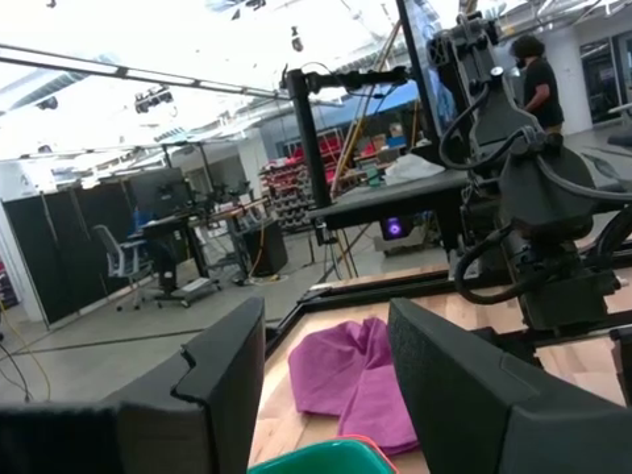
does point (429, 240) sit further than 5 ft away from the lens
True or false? True.
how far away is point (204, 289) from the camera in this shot 13.5 ft.
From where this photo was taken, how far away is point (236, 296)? 12.2 ft.
